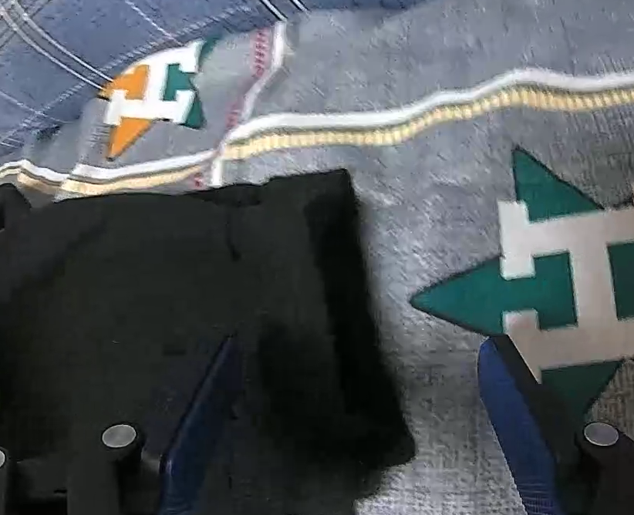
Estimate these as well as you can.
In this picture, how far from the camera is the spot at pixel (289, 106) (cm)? 20.4 centimeters
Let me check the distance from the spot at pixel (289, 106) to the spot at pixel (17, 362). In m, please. 0.173 meters
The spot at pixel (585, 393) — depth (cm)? 11.6 centimeters
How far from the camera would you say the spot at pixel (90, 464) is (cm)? 6.9 centimeters
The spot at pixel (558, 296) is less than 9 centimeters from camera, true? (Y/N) N
